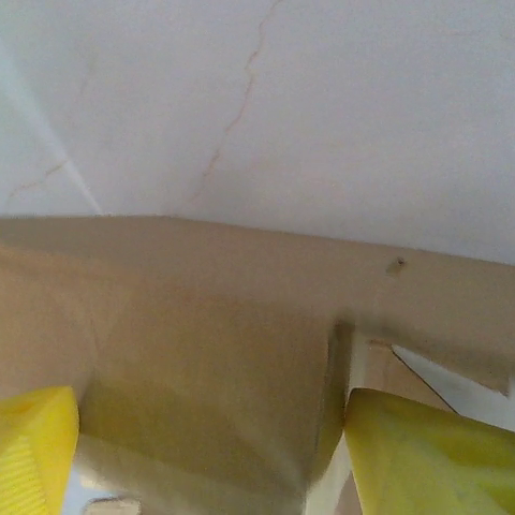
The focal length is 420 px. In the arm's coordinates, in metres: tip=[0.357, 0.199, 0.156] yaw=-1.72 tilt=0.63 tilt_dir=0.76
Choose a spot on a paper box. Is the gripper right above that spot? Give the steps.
Paper box: pixel (209, 342)
Going straight down, the gripper lands at: (212, 408)
Error right in the picture ≈ 0.009 m
Error up in the picture ≈ 0.021 m
Picture right, in the arm's axes = (cos(yaw), sin(yaw)) = (cos(-1.72), sin(-1.72)) = (-0.149, -0.989)
Picture up, in the arm's axes = (-sin(yaw), cos(yaw)) = (0.989, -0.149)
Move = error right * picture right + error up * picture up = 0.009 * (-0.149, -0.989) + 0.021 * (0.989, -0.149) = (0.019, -0.012) m
Target = tip + move = (0.357, 0.199) + (0.019, -0.012) = (0.376, 0.187) m
Distance to move = sqrt(0.019^2 + (-0.012)^2) = 0.022 m
Lined up (within 0.02 m)? 0.022 >= 0.02, so no
